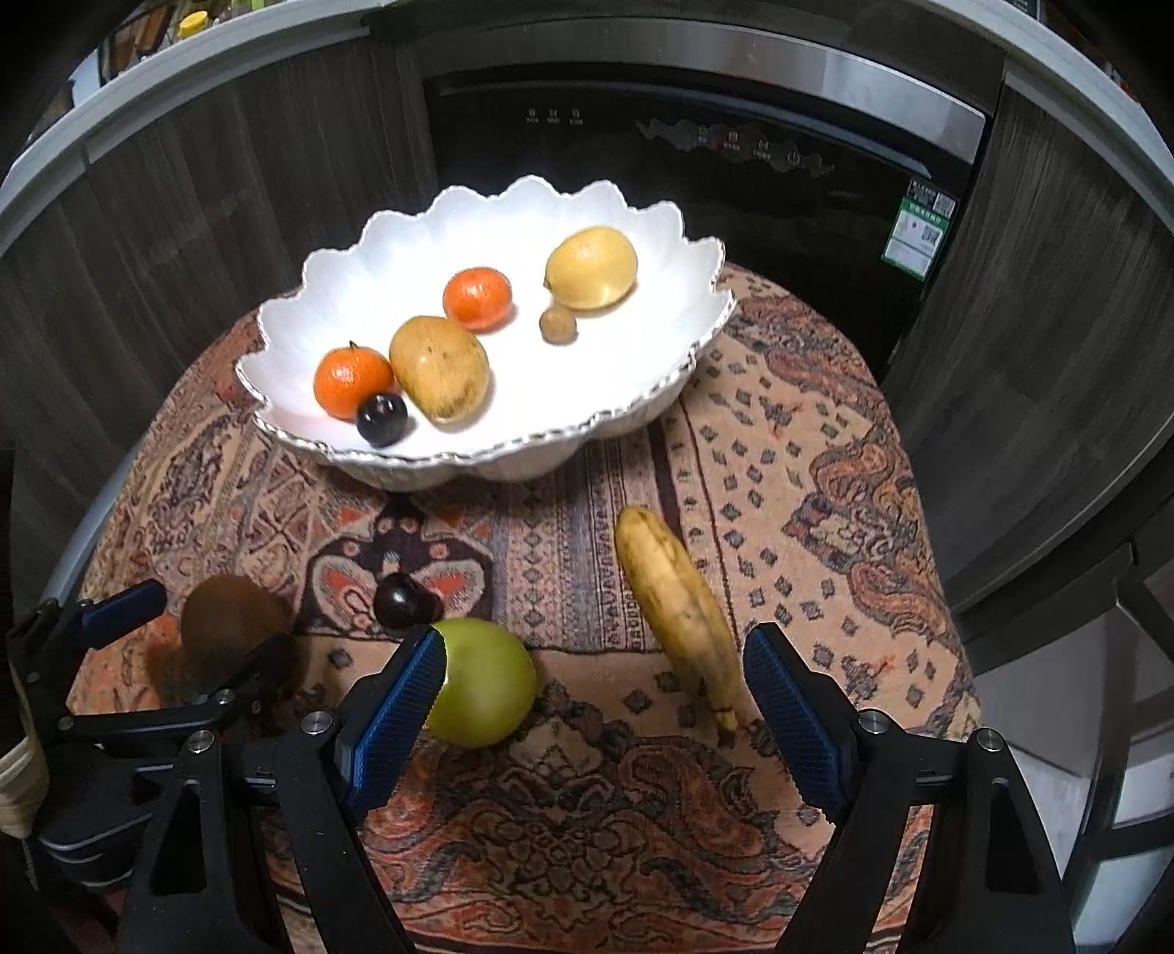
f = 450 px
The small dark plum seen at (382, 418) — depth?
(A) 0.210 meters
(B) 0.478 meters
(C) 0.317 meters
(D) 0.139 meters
(A) 0.210 meters
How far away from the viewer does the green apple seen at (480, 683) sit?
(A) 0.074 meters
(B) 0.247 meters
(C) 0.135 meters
(C) 0.135 meters
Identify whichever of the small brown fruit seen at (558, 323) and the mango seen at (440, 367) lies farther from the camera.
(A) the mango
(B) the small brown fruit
(B) the small brown fruit
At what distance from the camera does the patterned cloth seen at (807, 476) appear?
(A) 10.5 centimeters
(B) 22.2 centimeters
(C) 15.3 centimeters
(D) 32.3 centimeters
(B) 22.2 centimeters
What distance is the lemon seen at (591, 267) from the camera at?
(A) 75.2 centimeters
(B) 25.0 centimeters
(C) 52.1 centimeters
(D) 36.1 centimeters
(B) 25.0 centimeters
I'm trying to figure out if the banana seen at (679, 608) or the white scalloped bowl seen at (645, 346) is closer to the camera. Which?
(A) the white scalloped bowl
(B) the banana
(B) the banana
